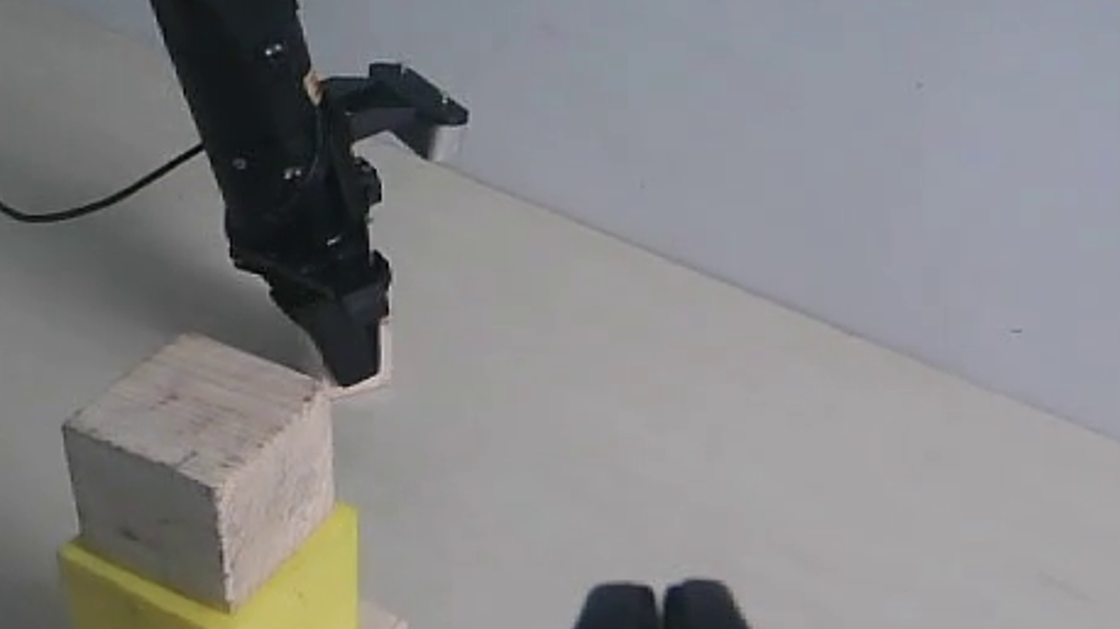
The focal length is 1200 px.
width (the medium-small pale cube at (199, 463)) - 73 millimetres.
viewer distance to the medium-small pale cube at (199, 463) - 312 millimetres.
